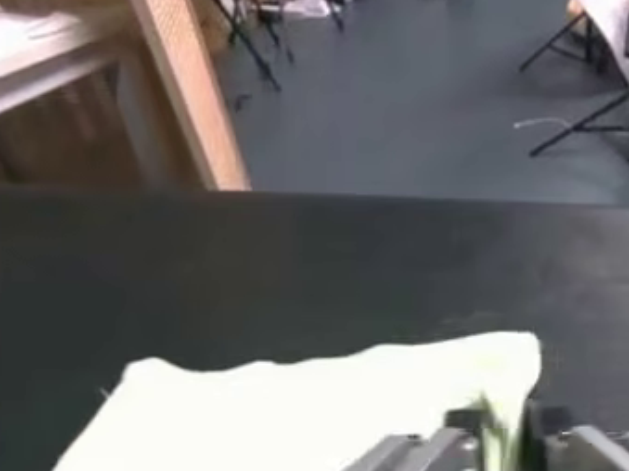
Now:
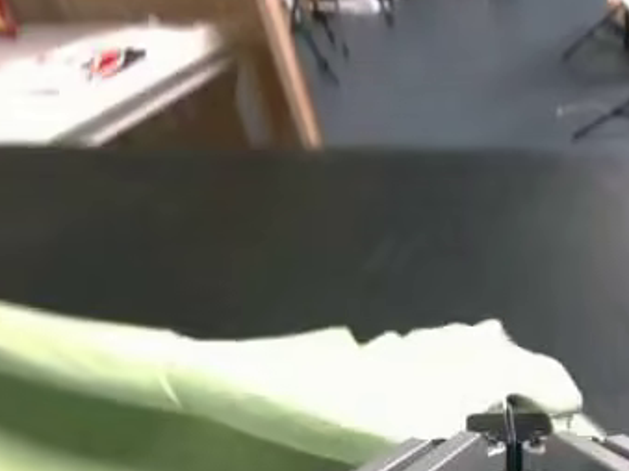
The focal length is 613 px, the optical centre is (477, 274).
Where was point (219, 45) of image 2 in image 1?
[88, 41]
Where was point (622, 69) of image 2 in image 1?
[584, 82]
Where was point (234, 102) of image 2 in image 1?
[118, 112]
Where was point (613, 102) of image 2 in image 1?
[574, 117]
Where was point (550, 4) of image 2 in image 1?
[508, 13]
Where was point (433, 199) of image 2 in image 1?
[289, 294]
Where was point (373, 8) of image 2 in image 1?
[323, 12]
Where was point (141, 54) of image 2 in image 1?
out of view
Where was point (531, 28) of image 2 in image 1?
[489, 37]
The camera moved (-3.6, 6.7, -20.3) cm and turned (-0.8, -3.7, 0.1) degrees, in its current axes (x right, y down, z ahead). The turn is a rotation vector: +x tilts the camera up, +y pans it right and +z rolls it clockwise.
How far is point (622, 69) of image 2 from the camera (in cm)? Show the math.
Match in image 1: (584, 82)
Lens distortion: small
With the camera's turn undone = (584, 82) rotated by (0.8, 3.7, -0.1) degrees = (626, 70)
Parallax in x = 626 − 622 = 4 px, too small to triangulate
Depth by eye ≈ 305.7 cm
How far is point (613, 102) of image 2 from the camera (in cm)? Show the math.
Match in image 1: (574, 117)
Lens distortion: small
With the camera's turn undone = (574, 117) rotated by (0.8, 3.7, -0.1) degrees = (615, 106)
Parallax in y = 106 − 102 = 4 px, too small to triangulate
Depth by eye ≈ 271.4 cm
